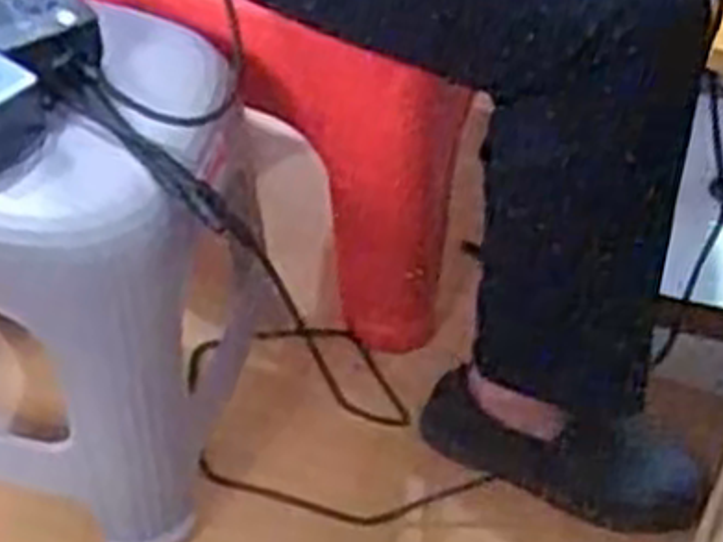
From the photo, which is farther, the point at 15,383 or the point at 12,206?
the point at 15,383

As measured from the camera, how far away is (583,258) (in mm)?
1206

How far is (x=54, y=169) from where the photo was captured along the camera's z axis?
3.257 ft

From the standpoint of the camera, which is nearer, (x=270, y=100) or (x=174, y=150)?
(x=174, y=150)

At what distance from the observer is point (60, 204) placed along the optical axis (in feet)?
3.081

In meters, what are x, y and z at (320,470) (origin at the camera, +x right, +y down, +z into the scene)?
(-0.033, 0.164, 1.161)

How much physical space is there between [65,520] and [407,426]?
0.289 m

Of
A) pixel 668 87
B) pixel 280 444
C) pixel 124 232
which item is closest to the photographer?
pixel 124 232

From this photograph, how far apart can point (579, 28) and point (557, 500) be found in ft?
1.271

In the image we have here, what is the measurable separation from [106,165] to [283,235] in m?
0.452

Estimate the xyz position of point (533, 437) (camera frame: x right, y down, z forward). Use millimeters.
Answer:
(143, 138, 1172)

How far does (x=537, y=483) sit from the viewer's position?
116.8 centimetres

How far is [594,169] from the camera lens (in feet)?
3.761

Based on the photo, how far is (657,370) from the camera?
120.5cm

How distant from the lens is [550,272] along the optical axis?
1.227 meters

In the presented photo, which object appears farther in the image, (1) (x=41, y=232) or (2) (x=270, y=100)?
(2) (x=270, y=100)

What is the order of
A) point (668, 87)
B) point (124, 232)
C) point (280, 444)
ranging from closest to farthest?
point (124, 232)
point (668, 87)
point (280, 444)

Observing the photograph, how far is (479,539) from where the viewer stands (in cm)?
112.1

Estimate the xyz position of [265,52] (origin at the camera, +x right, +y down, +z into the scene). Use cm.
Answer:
(-7.7, -17.6, 113.8)

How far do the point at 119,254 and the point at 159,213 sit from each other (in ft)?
0.127

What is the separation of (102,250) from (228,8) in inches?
10.91

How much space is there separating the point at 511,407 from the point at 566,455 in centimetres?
6.3

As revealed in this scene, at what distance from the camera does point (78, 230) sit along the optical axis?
3.048 feet
